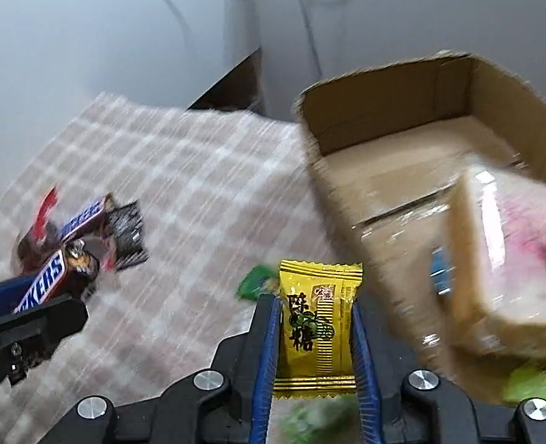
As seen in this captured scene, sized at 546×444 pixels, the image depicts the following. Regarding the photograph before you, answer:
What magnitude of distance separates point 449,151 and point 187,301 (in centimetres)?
22.2

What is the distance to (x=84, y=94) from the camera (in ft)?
1.49

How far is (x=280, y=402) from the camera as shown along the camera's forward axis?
187 mm

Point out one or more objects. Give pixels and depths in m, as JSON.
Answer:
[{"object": "yellow candy packet", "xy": [315, 327], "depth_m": 0.117}, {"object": "wrapped pink-and-white pack", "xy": [525, 266], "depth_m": 0.146}]

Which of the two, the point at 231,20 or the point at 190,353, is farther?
the point at 231,20

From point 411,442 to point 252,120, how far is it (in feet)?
1.06

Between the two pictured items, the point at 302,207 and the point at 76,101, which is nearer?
the point at 302,207

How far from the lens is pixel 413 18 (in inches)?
21.39

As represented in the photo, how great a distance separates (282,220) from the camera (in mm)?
267

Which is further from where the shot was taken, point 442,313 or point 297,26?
point 297,26

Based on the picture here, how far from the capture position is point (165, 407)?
0.07m

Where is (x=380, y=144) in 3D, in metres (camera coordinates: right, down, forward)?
(0.084, -0.061, 0.290)

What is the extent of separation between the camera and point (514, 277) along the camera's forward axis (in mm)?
144

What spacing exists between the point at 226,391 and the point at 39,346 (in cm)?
10.9

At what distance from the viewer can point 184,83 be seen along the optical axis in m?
0.61

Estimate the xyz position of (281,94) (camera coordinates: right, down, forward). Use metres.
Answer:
(0.016, -0.286, 0.830)

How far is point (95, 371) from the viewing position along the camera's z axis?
0.701 ft
